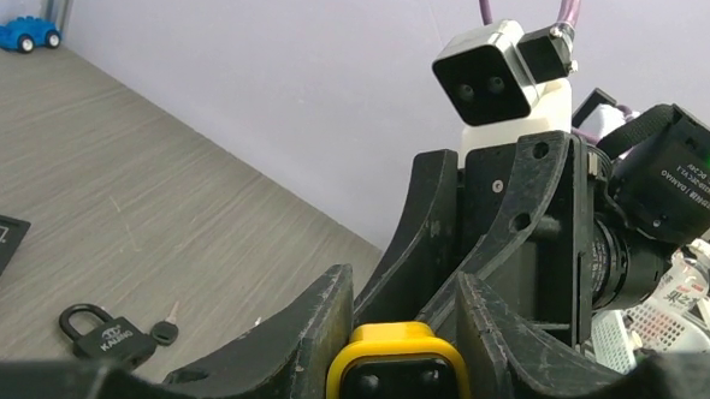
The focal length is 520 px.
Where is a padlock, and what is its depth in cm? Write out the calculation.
Pixel: (116, 343)
Opposite edges: (59, 319), (148, 357)
Size in pixels = sqrt((148 - 59)^2 + (357 - 319)^2) = 97 px
Real size ≈ 9.1 cm
Depth = focal length * real size / size in pixels = 520 * 9.1 / 97 = 48.8 cm
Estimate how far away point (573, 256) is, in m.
0.205
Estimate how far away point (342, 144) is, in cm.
84.1
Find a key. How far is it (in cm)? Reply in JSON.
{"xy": [165, 328], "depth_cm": 55.1}
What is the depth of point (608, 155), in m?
0.279
